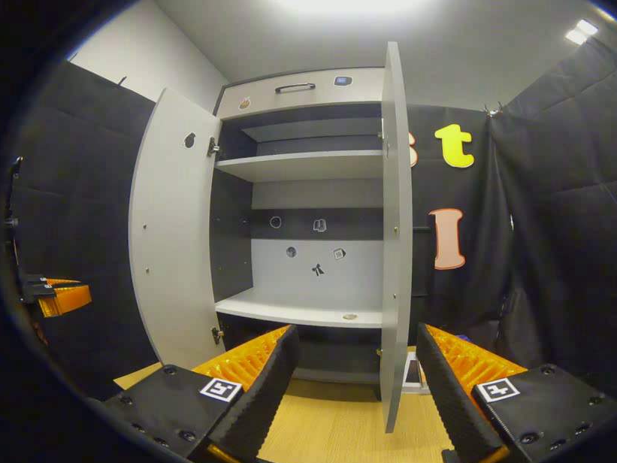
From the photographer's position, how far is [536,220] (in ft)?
1.851

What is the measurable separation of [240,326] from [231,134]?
0.692 meters

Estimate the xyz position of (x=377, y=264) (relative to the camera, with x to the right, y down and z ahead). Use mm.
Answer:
(226, 127, 769)

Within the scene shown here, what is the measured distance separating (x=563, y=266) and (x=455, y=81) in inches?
49.17

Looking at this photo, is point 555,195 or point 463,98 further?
point 463,98

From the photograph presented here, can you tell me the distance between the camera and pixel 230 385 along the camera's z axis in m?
0.074

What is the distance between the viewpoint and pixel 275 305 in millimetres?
676

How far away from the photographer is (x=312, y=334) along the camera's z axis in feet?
2.405

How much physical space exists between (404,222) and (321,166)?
0.425m

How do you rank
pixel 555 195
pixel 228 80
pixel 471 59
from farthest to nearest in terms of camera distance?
pixel 228 80 > pixel 471 59 > pixel 555 195

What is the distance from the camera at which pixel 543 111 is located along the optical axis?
433mm

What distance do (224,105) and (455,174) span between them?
968 mm

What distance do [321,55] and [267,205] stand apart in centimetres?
144.2

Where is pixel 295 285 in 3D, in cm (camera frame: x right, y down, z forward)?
(-5.0, 21.5, 84.2)

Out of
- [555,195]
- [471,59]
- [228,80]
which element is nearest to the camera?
[555,195]

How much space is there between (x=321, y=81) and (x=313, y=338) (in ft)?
2.860

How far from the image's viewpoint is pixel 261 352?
0.116m

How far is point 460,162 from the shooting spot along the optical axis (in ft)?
2.930

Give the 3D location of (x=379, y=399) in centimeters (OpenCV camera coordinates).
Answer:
(16.6, 54.4, 50.7)

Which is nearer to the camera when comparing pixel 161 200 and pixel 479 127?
pixel 161 200

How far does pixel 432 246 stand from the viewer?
90.4cm

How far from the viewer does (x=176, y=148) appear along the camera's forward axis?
0.497 m

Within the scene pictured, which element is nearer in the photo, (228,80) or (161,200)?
(161,200)
